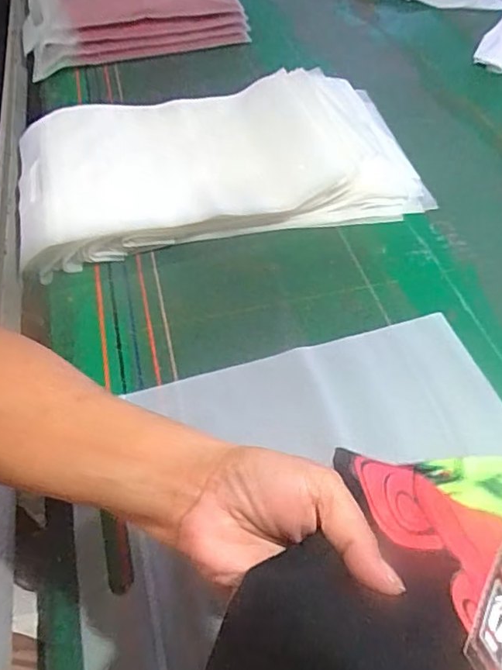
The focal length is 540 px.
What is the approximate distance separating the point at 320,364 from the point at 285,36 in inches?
34.39

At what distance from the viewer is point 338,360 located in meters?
0.507

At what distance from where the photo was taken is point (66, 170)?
625 millimetres

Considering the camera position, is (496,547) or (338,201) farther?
(338,201)

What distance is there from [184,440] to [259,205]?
1.282ft

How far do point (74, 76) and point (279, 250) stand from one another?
1.635 ft

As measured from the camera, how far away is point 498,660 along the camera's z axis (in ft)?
0.787

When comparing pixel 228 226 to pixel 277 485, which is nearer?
pixel 277 485

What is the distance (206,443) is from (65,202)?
1.364ft

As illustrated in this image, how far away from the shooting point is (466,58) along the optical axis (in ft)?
3.072

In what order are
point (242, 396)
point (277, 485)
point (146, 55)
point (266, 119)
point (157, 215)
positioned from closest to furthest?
point (277, 485)
point (242, 396)
point (157, 215)
point (266, 119)
point (146, 55)

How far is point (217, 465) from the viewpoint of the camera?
10.81 inches

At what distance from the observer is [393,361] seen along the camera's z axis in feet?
1.637

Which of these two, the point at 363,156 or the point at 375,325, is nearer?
the point at 375,325

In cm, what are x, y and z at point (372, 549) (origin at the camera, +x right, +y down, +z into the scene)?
(5.6, 9.9, 25.2)

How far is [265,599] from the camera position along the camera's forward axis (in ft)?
0.814

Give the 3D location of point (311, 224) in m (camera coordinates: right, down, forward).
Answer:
(0.071, -0.130, 0.634)

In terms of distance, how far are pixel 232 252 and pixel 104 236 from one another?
0.462 ft

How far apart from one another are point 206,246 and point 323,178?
0.509 ft

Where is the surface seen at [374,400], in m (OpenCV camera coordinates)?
(0.112, 0.059, 0.491)

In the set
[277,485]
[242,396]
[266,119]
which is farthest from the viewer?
[266,119]

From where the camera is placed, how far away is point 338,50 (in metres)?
1.045

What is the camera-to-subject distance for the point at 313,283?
0.575m
